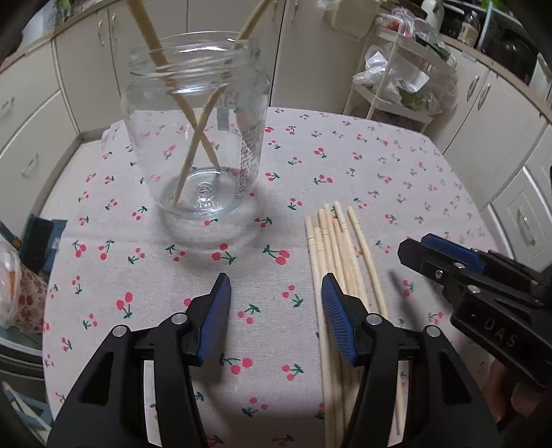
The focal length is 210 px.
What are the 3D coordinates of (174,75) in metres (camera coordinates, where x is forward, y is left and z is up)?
(0.069, 0.044, 0.065)

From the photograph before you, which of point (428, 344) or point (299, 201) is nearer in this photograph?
point (428, 344)

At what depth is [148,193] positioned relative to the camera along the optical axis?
163 mm

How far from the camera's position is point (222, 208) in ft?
0.51

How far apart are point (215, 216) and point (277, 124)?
0.15 meters

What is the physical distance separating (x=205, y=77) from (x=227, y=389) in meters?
0.16

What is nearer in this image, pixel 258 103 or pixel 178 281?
pixel 258 103

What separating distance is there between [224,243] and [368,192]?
0.15m

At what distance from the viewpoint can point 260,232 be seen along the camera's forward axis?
0.16 metres

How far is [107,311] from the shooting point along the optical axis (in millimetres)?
104

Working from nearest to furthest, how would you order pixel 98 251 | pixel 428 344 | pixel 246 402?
1. pixel 428 344
2. pixel 246 402
3. pixel 98 251

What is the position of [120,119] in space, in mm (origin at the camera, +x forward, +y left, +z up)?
(823, 837, 572)

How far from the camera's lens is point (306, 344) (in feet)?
0.39

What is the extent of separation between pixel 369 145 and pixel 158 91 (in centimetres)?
25.4

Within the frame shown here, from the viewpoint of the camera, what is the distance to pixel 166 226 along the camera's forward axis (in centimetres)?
14.9

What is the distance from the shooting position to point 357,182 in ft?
0.68

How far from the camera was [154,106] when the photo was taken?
7.7 centimetres
